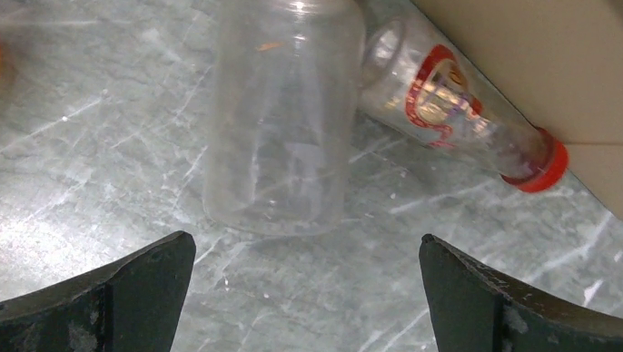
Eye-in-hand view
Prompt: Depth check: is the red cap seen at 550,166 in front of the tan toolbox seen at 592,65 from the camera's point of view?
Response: No.

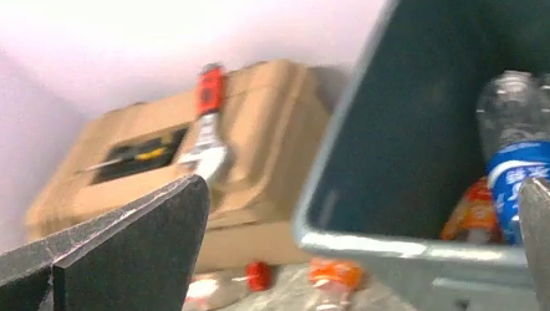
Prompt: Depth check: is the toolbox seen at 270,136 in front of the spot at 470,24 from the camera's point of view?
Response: No.

